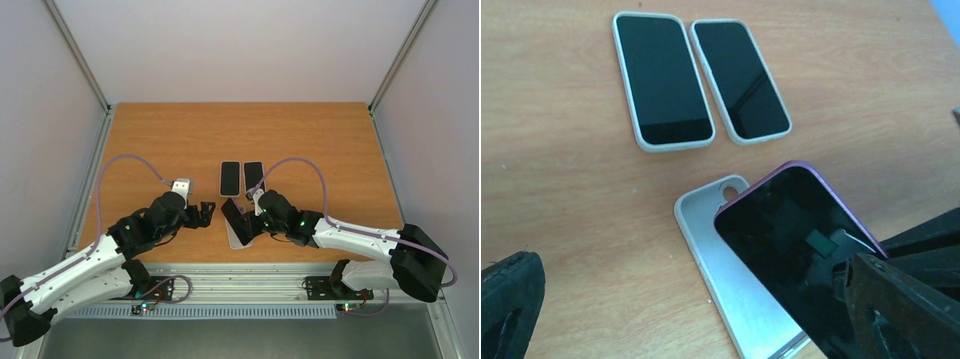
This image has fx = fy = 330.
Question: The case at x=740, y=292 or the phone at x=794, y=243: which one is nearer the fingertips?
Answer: phone

